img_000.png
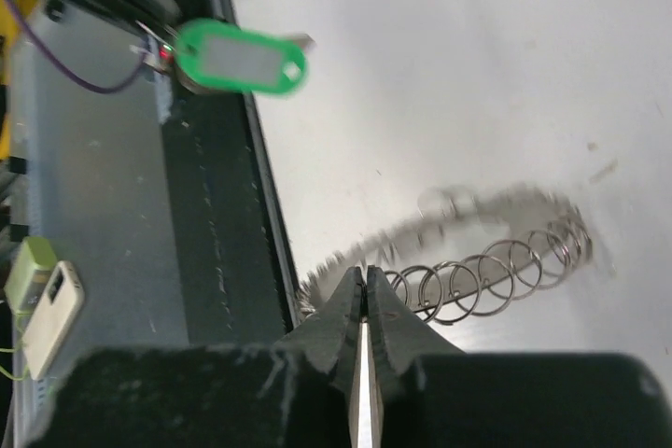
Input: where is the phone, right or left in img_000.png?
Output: left
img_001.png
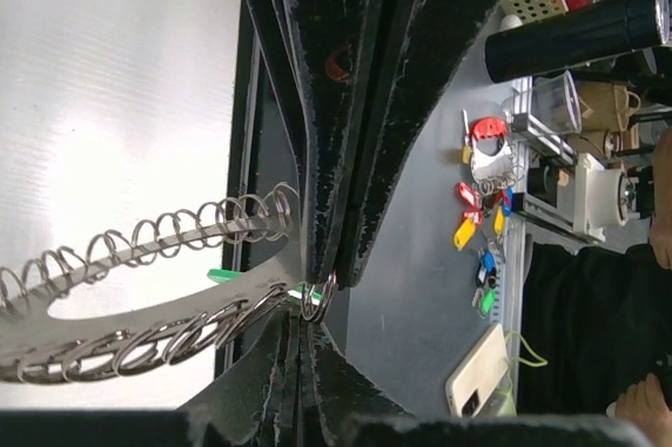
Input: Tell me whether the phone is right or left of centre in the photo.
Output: right
